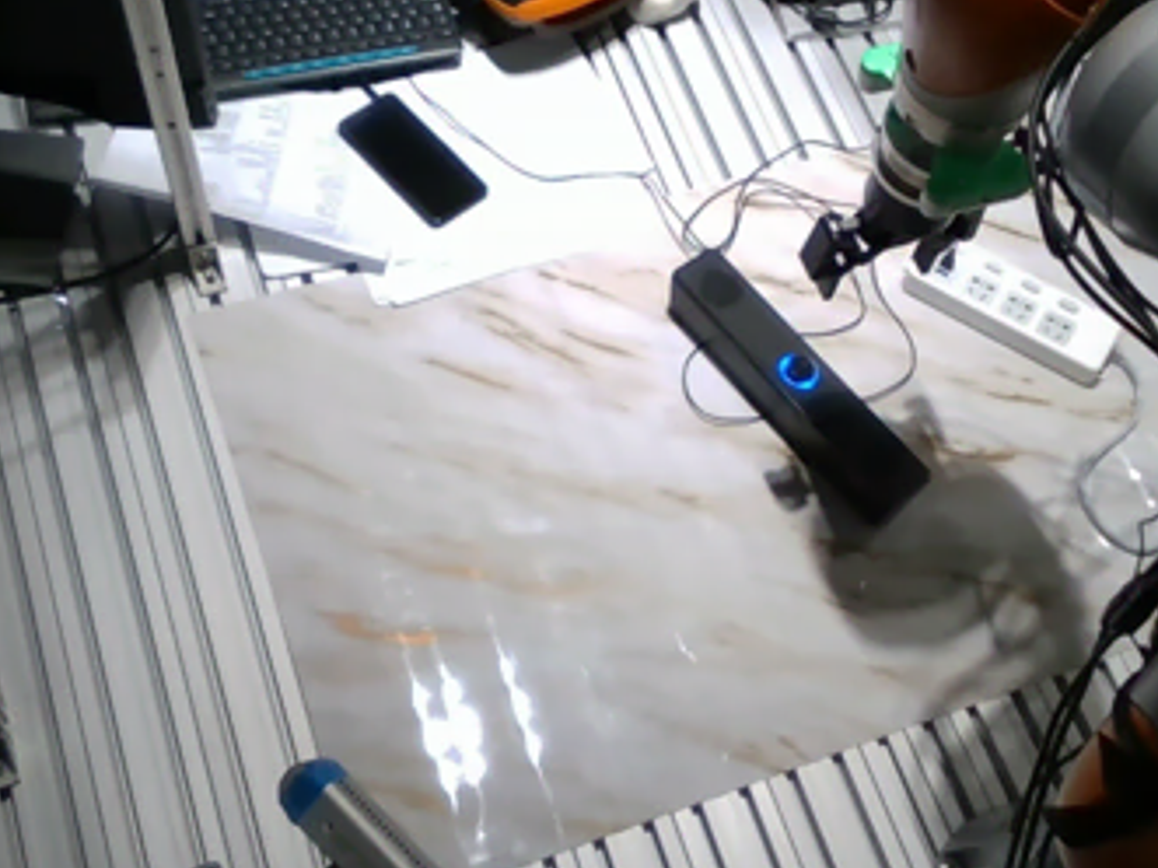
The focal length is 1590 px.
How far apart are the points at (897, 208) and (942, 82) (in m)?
0.161
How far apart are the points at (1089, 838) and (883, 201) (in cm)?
49.7
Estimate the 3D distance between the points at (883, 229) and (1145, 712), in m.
0.462
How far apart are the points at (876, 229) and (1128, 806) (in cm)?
49.9
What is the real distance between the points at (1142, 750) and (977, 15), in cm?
45.5
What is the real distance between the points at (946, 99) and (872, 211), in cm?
16.9
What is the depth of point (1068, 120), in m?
0.900
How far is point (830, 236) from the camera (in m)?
1.234
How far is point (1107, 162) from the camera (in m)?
0.874
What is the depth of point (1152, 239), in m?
0.868
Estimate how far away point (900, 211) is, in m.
1.201
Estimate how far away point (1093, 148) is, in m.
0.882
